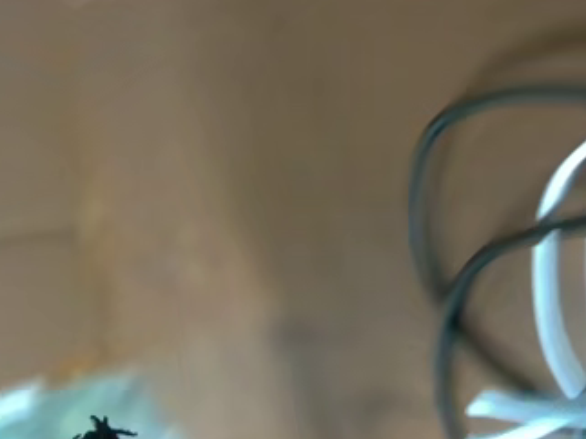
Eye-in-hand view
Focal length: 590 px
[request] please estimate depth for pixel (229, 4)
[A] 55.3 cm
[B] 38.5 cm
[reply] [B]
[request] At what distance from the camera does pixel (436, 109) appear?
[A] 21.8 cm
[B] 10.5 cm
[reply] [A]
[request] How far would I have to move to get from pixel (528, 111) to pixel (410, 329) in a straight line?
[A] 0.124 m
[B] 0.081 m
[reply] [A]
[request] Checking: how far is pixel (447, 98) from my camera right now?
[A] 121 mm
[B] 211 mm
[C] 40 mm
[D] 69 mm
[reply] [B]
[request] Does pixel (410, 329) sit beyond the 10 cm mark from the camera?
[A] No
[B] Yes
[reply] [B]
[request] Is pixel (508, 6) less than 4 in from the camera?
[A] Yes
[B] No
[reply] [B]
